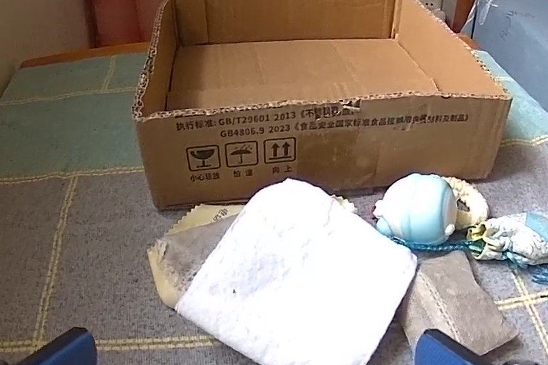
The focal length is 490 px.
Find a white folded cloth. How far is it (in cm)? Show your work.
Pixel: (302, 288)
Opposite edges: (222, 236), (384, 332)
Size in pixels = √((384 - 222)² + (332 - 236)²) = 188 px
Actual size ≈ 10.2 cm
Depth = focal length · actual size / size in pixels = 490 · 10.2 / 188 = 26.6 cm
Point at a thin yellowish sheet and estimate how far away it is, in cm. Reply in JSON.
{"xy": [176, 245], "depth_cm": 27.6}
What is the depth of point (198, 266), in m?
0.270
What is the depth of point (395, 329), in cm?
27.2
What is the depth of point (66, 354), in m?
0.116
